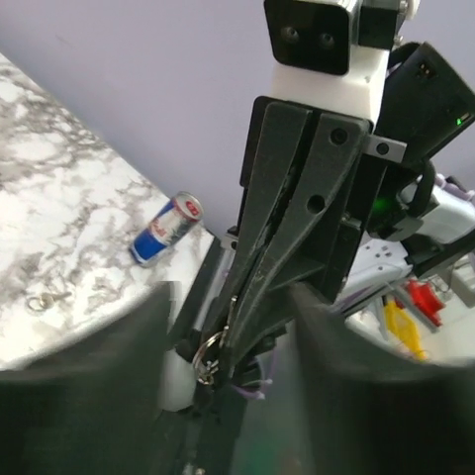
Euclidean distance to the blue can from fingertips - 413 millimetres
